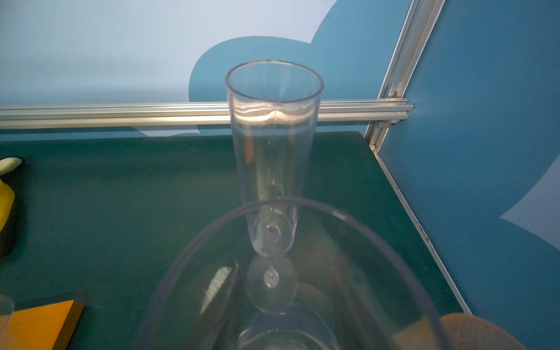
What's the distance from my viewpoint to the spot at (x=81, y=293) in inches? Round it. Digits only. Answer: 9
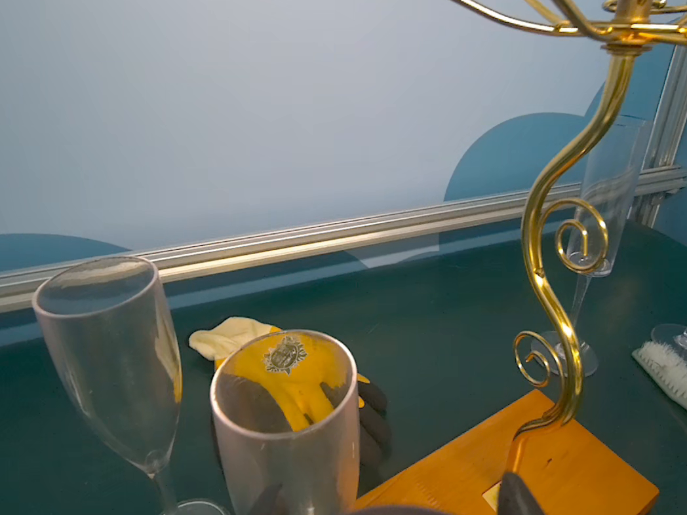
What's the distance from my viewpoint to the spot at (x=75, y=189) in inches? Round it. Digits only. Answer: 19
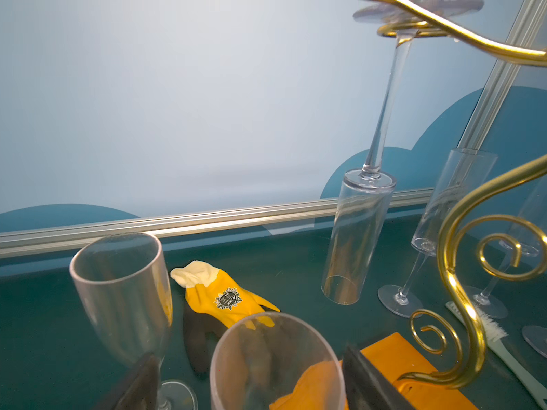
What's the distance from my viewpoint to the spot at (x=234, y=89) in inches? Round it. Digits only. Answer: 16
